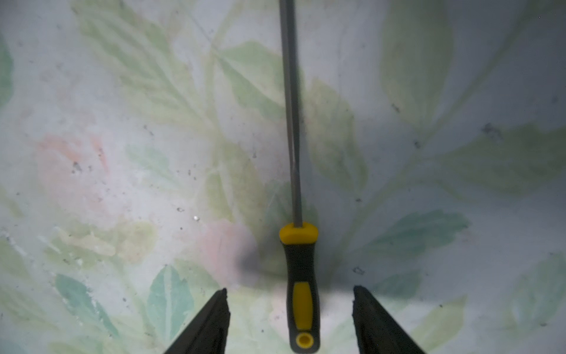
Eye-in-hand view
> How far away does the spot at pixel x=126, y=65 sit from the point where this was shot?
Maybe 79 millimeters.
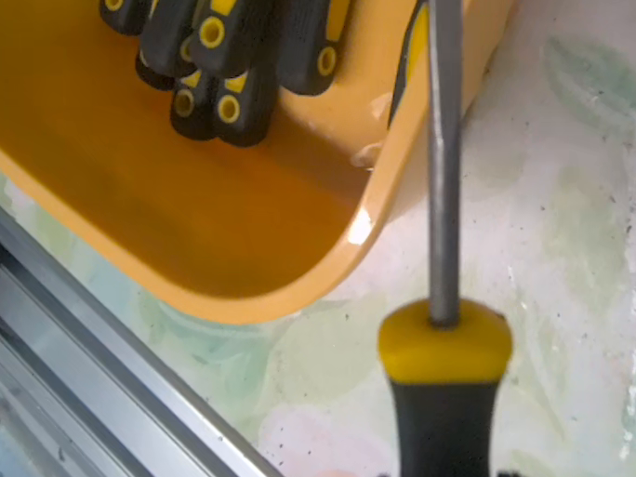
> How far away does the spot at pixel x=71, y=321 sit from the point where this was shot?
Maybe 290 millimeters.
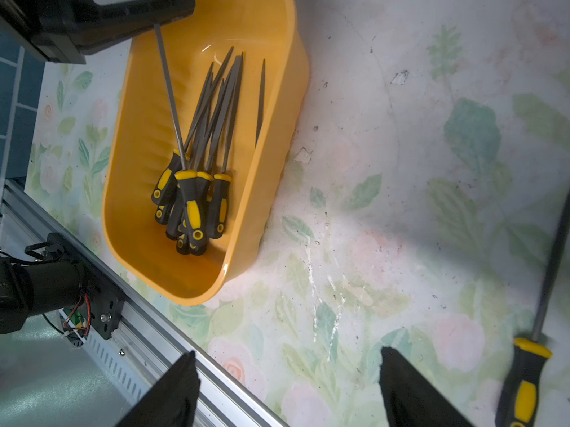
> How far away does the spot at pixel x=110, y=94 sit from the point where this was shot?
Maybe 337 millimeters.
